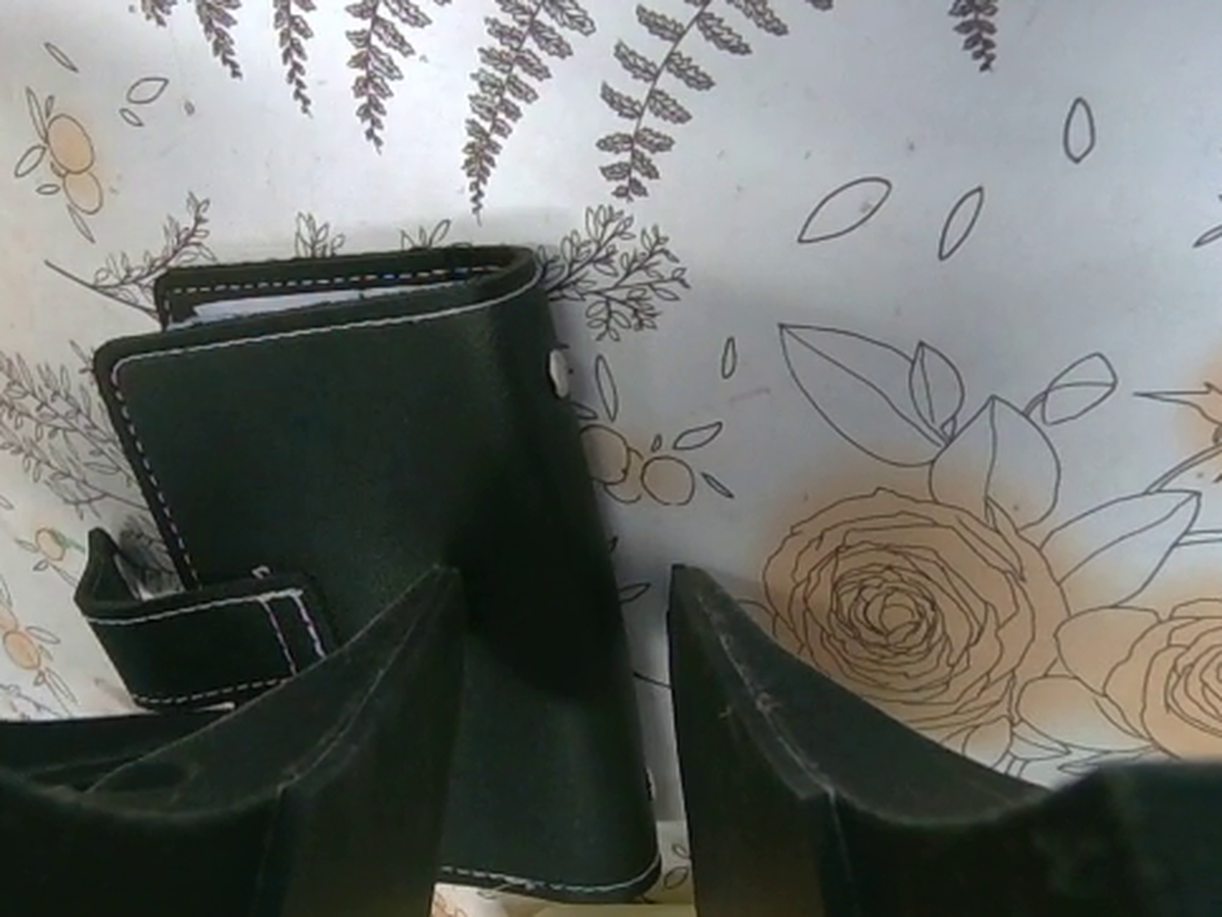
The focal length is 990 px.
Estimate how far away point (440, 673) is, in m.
0.123
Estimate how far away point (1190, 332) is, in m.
0.109
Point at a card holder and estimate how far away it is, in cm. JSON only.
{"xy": [339, 425], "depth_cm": 14.4}
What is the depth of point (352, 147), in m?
0.144
